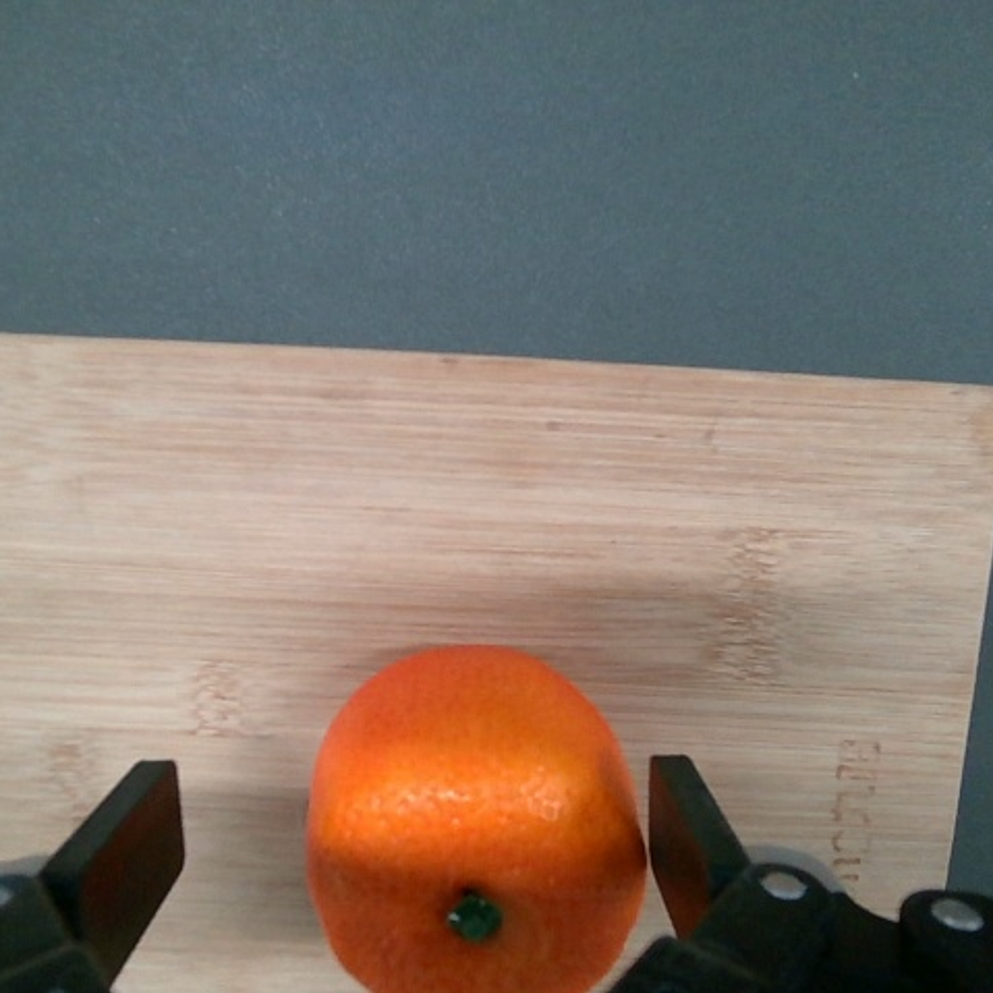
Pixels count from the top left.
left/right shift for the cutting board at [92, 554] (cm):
8 to the left
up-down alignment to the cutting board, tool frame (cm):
5 up
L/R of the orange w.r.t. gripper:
right
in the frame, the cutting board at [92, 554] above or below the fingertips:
above
